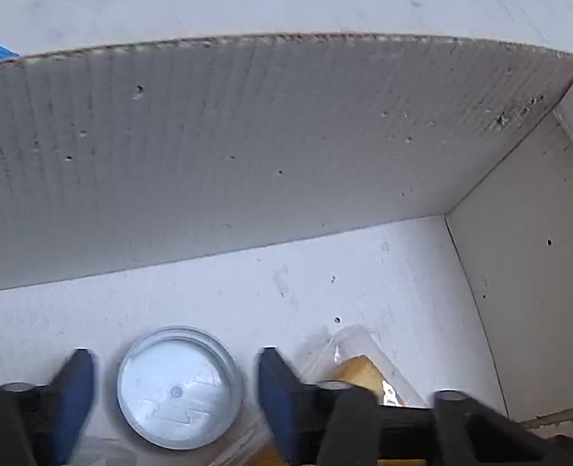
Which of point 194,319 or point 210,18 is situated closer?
point 194,319

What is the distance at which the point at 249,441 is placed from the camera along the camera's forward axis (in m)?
0.162

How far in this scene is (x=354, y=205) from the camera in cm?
19.7

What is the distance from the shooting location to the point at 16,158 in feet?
0.366

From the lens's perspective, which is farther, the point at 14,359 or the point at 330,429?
the point at 14,359

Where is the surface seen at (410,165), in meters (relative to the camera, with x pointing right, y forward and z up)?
(0.043, 0.182, 0.023)

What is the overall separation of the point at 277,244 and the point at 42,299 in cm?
9.0

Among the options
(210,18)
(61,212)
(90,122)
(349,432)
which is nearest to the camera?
(349,432)

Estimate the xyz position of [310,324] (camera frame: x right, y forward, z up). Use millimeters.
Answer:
(9, 198, -34)

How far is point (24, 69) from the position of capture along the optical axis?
90mm

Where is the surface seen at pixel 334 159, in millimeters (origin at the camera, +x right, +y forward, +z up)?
(15, 162, 22)

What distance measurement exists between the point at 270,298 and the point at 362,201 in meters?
0.049

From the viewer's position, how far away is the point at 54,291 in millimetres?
174

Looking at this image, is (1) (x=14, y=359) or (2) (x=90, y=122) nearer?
(2) (x=90, y=122)

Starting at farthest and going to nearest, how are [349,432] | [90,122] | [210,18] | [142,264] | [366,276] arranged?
[210,18] > [366,276] > [142,264] > [90,122] > [349,432]

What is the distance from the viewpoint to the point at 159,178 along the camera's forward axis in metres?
0.140

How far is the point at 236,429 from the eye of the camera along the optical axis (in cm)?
17.0

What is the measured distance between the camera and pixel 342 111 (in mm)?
141

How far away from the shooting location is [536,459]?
75 millimetres

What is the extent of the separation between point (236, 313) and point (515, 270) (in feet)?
0.365

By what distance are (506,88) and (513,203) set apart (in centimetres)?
5.8

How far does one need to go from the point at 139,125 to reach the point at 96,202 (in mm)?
33
